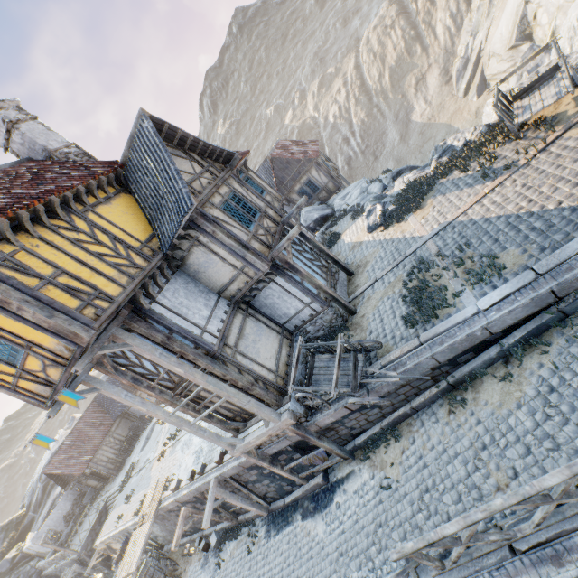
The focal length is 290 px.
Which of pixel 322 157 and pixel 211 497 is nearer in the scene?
pixel 211 497

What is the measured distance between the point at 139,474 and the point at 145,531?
943cm

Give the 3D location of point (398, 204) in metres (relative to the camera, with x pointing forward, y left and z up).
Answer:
(13.04, -4.95, 3.81)

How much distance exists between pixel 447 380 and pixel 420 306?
2.19 m

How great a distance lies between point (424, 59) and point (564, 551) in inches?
2039

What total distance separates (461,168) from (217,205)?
30.3 feet

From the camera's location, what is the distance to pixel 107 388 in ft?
30.2

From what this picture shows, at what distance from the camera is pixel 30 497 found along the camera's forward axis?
40.9 meters

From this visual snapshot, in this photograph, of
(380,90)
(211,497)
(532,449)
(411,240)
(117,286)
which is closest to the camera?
(532,449)

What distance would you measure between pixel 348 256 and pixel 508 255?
8107mm

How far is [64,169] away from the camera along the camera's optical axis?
9.96 meters

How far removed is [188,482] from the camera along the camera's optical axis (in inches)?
568

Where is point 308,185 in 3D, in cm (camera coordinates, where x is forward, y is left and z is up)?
(2403, -161, 860)

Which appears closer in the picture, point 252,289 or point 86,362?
point 86,362

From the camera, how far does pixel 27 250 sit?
6.66m

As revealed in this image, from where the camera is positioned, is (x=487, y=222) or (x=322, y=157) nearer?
(x=487, y=222)

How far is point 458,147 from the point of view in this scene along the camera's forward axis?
12078mm

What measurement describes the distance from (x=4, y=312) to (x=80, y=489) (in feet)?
107

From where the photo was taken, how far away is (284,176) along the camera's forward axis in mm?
23609

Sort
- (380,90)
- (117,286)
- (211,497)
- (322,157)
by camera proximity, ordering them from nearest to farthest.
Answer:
(117,286) → (211,497) → (322,157) → (380,90)

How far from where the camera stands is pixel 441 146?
1291 centimetres

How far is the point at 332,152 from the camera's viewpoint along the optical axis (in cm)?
4962

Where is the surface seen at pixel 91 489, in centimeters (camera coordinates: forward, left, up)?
(3139, 2143, -2173)
